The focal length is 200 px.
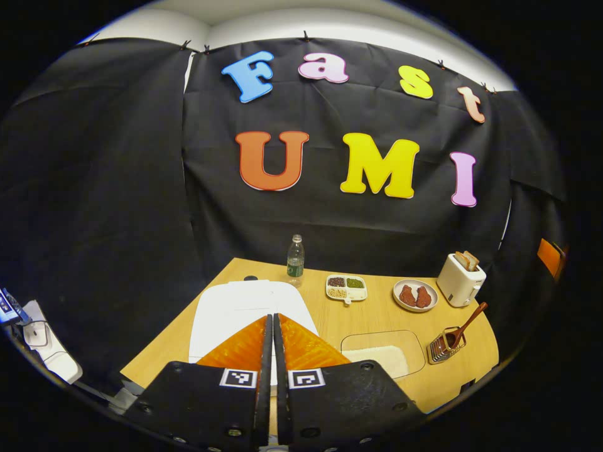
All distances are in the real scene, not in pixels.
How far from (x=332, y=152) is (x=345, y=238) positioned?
0.422 metres

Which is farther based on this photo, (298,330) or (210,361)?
(298,330)

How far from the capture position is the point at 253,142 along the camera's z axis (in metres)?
0.758

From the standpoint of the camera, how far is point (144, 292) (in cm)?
63.4

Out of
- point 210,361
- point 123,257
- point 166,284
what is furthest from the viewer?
point 166,284

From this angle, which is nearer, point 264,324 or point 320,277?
point 264,324

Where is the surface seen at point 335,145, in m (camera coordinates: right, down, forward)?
(0.144, -0.370, 0.749)

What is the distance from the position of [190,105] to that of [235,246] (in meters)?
0.821

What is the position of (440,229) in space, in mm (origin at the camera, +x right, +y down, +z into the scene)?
(653, 16, 776)

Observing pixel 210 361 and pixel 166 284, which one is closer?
pixel 210 361

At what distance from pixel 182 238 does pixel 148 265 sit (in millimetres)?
227

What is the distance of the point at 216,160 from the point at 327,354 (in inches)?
34.94

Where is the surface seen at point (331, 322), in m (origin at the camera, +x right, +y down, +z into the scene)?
(0.092, 0.311, 0.506)

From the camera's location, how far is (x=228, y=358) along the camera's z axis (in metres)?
0.074

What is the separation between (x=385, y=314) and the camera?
539 millimetres

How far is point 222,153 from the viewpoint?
2.519 feet

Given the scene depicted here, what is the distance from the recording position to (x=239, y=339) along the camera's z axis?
0.097 meters

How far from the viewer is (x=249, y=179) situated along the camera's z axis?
0.812 m

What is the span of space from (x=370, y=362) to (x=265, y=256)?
0.889m

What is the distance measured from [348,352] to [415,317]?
28.1 cm

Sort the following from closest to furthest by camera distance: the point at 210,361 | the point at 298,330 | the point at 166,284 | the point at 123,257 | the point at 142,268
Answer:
1. the point at 210,361
2. the point at 298,330
3. the point at 123,257
4. the point at 142,268
5. the point at 166,284

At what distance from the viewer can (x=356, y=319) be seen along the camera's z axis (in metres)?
0.519

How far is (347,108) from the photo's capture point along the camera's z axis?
679mm
